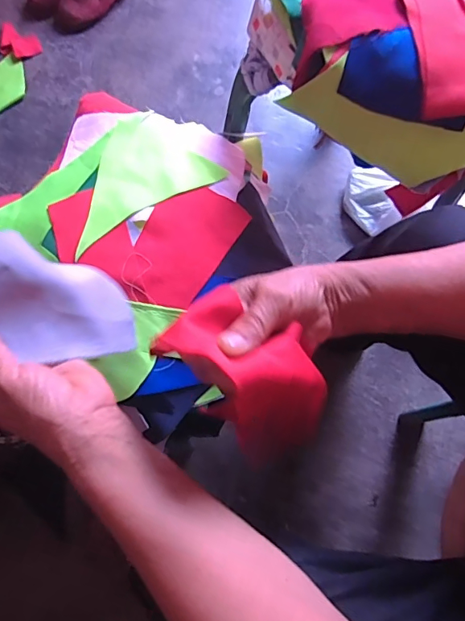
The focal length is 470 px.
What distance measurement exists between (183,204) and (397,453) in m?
0.54

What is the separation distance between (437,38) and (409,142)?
9.1cm

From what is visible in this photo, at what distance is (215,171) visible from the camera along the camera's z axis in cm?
52.7

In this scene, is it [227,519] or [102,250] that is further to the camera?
[102,250]

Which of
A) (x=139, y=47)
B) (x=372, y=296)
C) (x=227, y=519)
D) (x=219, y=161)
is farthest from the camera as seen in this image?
(x=139, y=47)

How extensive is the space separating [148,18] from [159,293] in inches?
32.27

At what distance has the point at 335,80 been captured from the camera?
1.441ft

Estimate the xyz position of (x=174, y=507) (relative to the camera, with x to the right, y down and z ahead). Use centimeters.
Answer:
(-3.7, 11.9, 28.6)

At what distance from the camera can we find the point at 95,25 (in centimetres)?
98.2

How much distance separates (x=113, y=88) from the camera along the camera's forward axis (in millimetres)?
946

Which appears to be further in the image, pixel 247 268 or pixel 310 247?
pixel 310 247

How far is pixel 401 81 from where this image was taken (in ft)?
1.45

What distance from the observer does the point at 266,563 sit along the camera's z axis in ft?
0.96

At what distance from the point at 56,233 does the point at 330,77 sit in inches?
11.83

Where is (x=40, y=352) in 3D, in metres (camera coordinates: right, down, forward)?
(-0.138, 0.030, 0.322)

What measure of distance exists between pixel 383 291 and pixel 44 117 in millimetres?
825

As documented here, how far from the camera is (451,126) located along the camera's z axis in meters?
0.46

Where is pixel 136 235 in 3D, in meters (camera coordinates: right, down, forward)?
(-0.099, -0.076, 0.465)

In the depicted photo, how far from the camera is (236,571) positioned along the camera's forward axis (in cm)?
27.5

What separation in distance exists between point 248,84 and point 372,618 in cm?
50.9

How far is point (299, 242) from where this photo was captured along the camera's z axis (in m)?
0.88

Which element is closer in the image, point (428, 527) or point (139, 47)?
point (428, 527)

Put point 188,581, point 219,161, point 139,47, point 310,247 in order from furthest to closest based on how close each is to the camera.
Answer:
point 139,47
point 310,247
point 219,161
point 188,581
